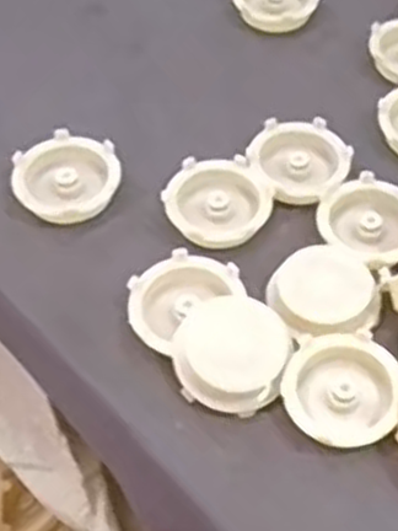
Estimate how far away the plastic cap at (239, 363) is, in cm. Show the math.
Edge pixels: (242, 295), (242, 417)
Actual size ≈ 6.0 cm
Apparent size = 417 − 295 = 122 px
Focal length ≈ 920 px
Distance from the camera = focal length × actual size ÷ apparent size = 920 × 6.0 ÷ 122 = 45.2 cm
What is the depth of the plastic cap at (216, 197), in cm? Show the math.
Edge pixels: (160, 199), (273, 199)
Actual size ≈ 6.3 cm
Apparent size = 273 − 160 = 113 px
Distance from the camera = focal length × actual size ÷ apparent size = 920 × 6.3 ÷ 113 = 51.3 cm
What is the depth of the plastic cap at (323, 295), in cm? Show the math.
Edge pixels: (265, 297), (381, 297)
Actual size ≈ 5.9 cm
Apparent size = 381 − 265 = 116 px
Distance from the camera = focal length × actual size ÷ apparent size = 920 × 5.9 ÷ 116 = 46.8 cm
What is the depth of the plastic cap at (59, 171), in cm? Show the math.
Edge pixels: (10, 176), (121, 176)
Actual size ≈ 6.3 cm
Apparent size = 121 − 10 = 111 px
Distance from the camera = focal length × actual size ÷ apparent size = 920 × 6.3 ÷ 111 = 52.2 cm
